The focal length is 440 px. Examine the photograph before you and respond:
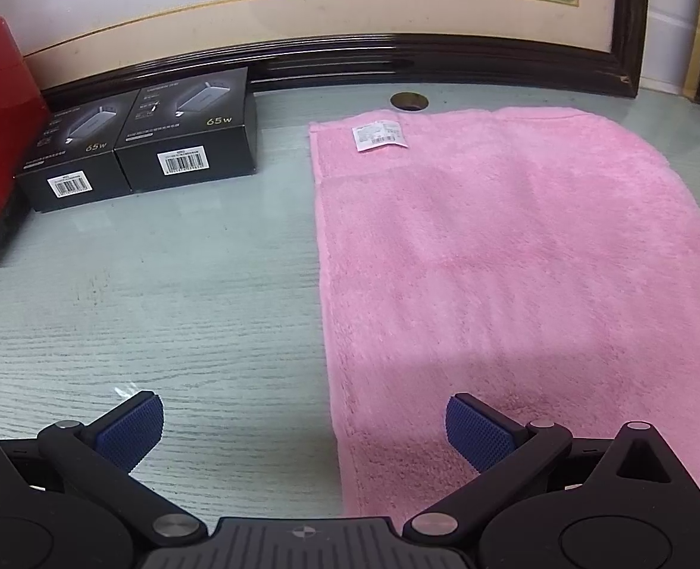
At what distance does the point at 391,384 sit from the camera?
22.2cm

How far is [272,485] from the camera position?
20.2 centimetres

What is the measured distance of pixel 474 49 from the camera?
0.388 meters

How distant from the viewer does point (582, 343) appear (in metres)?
0.232

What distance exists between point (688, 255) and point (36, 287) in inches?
19.64

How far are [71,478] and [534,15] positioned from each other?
50.1 centimetres

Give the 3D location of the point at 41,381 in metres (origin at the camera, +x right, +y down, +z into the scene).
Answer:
(-0.198, 0.062, 0.232)

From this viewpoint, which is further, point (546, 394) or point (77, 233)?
point (77, 233)

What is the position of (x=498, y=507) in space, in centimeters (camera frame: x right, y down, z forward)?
(2.7, 3.9, 6.8)

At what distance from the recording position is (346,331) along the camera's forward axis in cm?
24.2

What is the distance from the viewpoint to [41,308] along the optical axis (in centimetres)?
26.7

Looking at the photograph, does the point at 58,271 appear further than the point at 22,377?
Yes

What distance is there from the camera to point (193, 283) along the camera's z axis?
0.277 metres

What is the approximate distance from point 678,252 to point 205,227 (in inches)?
14.07

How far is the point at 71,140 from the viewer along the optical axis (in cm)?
30.9

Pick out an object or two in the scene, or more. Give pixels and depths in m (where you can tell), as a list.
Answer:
- pale glass-topped table (163,304)
- white label (378,134): 0.344 m
- pink towel (532,280): 0.257 m

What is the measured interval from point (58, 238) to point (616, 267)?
422 mm

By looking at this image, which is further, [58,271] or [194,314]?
[58,271]
